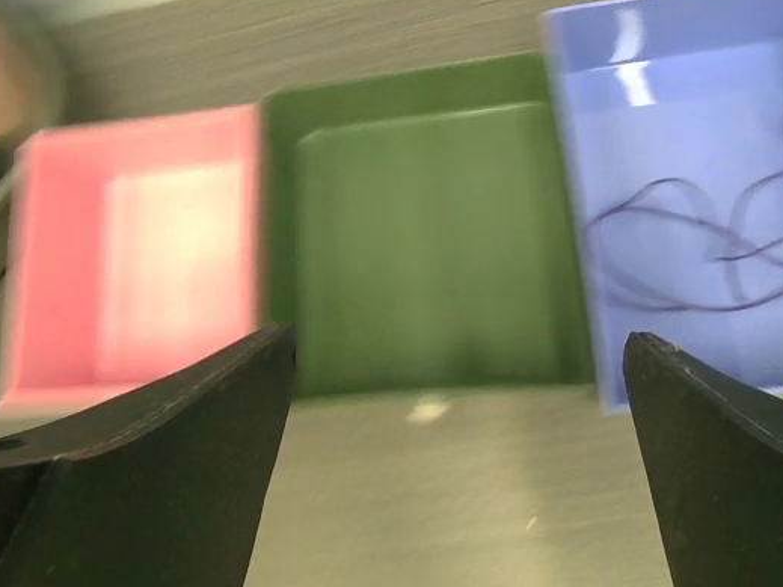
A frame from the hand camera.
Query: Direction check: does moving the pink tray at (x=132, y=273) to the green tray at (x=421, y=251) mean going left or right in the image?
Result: right
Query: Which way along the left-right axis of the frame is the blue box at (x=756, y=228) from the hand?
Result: right
